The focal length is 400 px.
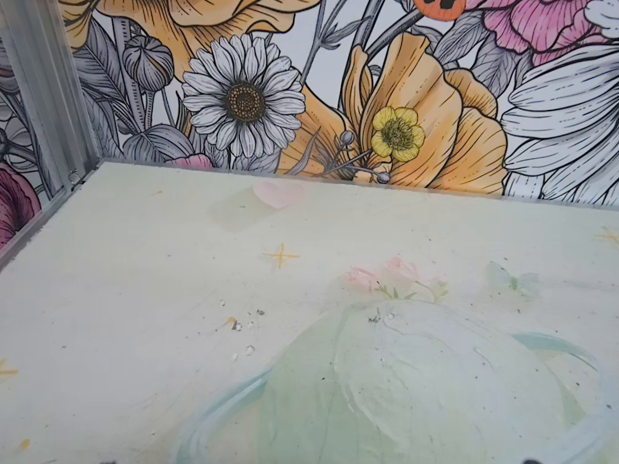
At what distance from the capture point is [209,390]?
232mm

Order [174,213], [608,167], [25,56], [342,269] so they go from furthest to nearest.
1. [608,167]
2. [25,56]
3. [174,213]
4. [342,269]

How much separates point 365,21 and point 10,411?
0.389 m

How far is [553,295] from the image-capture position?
12.60 inches

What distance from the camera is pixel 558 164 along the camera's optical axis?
0.438 m

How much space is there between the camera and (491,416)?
0.226 meters

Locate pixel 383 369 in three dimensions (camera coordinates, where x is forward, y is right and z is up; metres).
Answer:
(0.249, 0.048, -0.084)

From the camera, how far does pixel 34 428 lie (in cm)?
21.0

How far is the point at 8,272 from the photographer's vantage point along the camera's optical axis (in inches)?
11.98

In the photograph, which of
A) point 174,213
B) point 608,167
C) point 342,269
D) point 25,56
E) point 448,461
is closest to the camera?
point 448,461

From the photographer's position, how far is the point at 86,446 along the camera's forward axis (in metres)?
0.203

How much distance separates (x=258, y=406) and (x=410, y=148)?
31.9 centimetres

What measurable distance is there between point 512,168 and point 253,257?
12.27 inches

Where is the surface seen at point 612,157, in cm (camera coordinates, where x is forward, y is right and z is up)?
(42.8, 33.4, 7.5)

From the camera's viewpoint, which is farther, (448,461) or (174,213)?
(174,213)

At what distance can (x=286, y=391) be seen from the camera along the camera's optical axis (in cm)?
23.2

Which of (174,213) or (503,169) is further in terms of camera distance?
(503,169)

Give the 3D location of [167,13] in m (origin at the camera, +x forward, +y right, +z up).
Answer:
(0.398, -0.133, 0.191)

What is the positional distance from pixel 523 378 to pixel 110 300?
0.288 meters

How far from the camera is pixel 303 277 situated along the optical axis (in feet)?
1.041

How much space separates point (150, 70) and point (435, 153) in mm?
312

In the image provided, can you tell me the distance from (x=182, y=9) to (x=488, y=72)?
0.301 meters

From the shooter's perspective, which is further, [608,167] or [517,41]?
[608,167]
